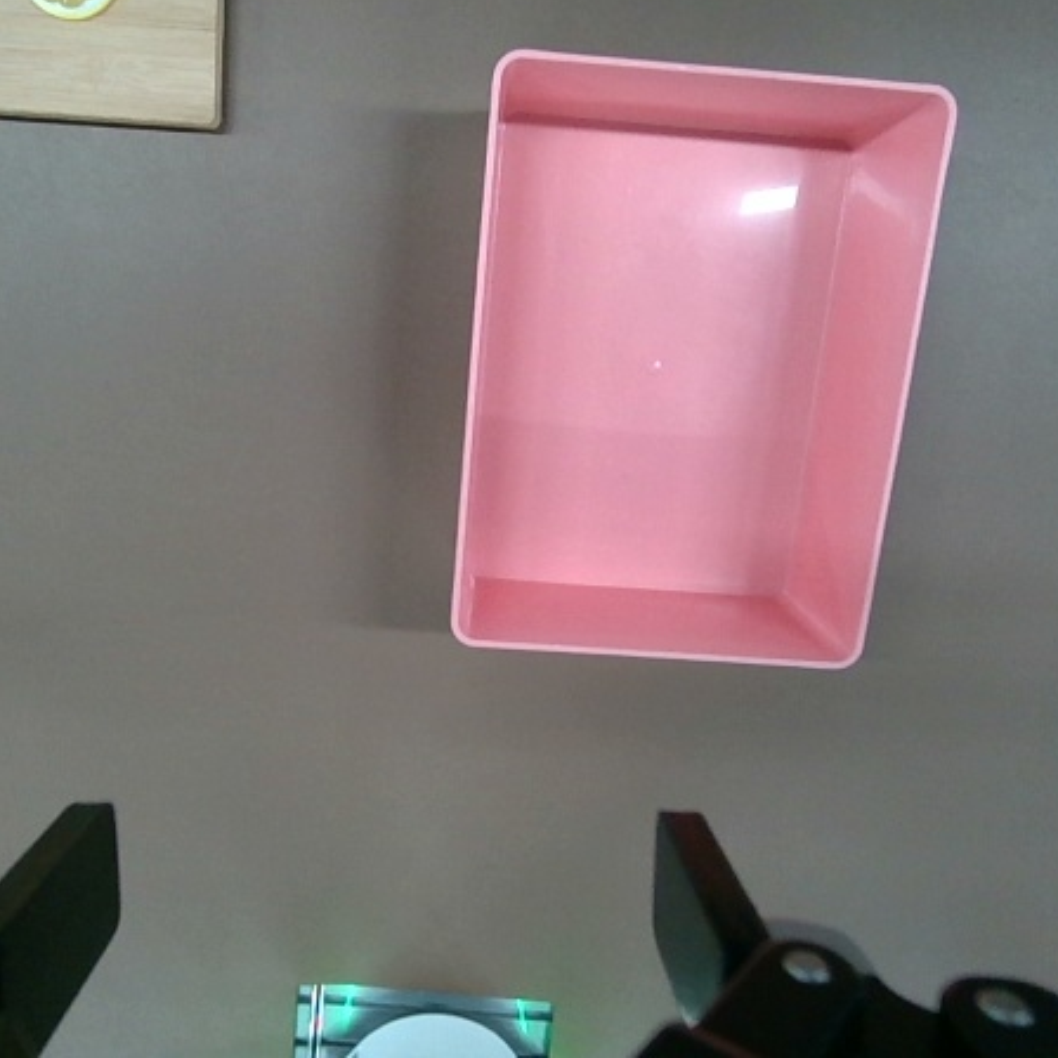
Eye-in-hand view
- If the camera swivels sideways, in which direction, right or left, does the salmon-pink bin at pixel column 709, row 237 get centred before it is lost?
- Right.
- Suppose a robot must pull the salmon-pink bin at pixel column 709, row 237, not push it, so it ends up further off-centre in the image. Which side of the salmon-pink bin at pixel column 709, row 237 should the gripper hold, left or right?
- Right.
